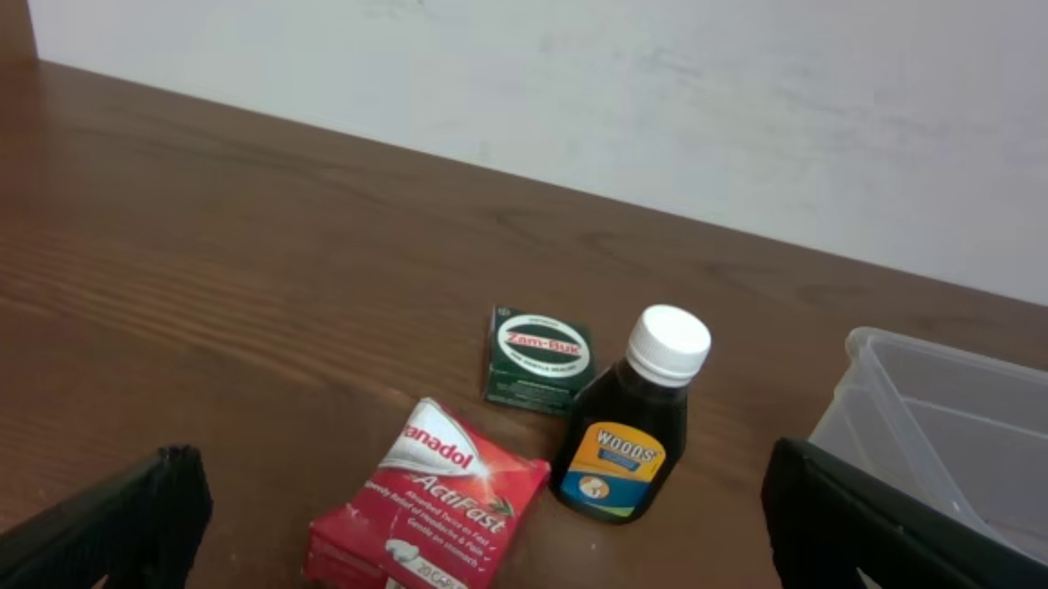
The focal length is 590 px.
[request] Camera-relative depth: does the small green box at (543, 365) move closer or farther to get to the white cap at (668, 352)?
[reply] closer
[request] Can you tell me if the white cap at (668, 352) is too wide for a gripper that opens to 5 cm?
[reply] nope
